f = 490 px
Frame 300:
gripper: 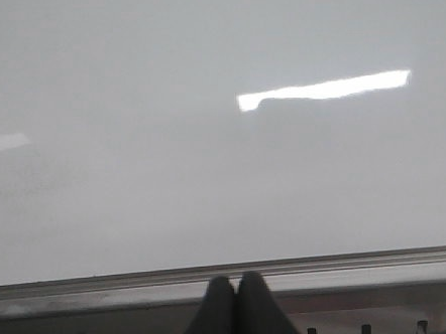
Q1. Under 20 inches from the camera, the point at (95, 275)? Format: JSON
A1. {"result": true}

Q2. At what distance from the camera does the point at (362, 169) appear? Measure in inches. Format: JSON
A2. {"result_in": 10.4}

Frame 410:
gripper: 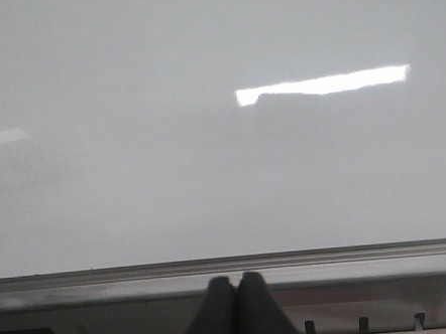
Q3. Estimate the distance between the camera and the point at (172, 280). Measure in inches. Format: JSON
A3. {"result_in": 11.3}

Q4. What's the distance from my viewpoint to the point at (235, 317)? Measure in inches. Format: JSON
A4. {"result_in": 3.6}

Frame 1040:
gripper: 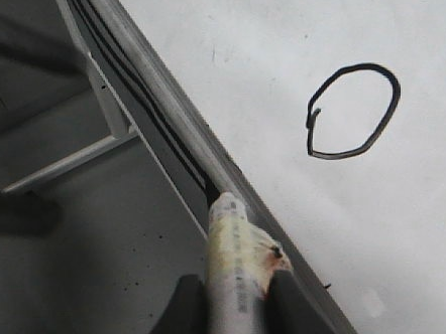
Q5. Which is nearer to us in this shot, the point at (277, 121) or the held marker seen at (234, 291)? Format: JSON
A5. {"result": "held marker seen at (234, 291)"}

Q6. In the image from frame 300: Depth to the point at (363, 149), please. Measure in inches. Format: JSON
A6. {"result_in": 10.3}

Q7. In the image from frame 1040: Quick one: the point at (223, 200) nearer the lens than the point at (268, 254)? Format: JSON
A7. {"result": false}

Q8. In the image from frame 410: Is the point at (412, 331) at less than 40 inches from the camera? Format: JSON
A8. {"result": true}

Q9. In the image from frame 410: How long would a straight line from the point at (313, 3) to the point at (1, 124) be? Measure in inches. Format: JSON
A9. {"result_in": 7.3}

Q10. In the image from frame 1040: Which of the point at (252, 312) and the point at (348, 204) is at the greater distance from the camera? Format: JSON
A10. {"result": "point at (348, 204)"}

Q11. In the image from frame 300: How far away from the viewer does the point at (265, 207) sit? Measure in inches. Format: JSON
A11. {"result_in": 10.8}

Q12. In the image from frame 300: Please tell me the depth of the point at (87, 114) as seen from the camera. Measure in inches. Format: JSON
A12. {"result_in": 11.1}

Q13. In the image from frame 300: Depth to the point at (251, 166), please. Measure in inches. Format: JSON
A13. {"result_in": 10.7}

